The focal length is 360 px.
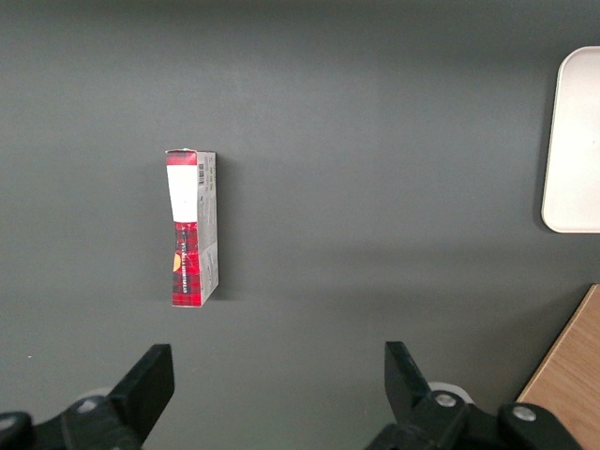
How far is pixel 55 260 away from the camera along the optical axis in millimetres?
562

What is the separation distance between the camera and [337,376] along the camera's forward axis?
0.60 metres

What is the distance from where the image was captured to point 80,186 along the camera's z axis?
54.1 centimetres

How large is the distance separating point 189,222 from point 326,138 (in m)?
0.23

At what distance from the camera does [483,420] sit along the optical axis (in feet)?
0.32

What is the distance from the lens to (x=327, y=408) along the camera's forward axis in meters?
0.62

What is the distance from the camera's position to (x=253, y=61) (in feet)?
1.68

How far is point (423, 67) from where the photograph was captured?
1.679 ft

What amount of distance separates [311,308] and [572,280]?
41.7 centimetres

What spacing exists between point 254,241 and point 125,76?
299mm

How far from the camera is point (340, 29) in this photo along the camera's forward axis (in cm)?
50.3

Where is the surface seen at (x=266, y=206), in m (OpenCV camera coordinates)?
(-0.054, -0.035, 0.552)

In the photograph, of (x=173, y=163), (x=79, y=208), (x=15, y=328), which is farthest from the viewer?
(x=15, y=328)

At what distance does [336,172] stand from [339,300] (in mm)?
202

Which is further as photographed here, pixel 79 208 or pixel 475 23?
pixel 79 208

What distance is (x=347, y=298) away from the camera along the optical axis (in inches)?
22.81

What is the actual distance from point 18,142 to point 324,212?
46.2cm

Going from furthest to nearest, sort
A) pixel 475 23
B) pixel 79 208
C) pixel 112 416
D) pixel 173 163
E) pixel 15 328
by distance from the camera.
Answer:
1. pixel 15 328
2. pixel 79 208
3. pixel 475 23
4. pixel 173 163
5. pixel 112 416

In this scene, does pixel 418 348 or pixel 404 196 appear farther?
pixel 418 348

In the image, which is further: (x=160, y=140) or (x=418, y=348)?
(x=418, y=348)

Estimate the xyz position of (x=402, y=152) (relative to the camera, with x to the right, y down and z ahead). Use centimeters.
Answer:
(14.7, -11.4, 53.5)

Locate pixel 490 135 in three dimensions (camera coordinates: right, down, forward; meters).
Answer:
(0.276, -0.139, 0.531)

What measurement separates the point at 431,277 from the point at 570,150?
0.28 meters
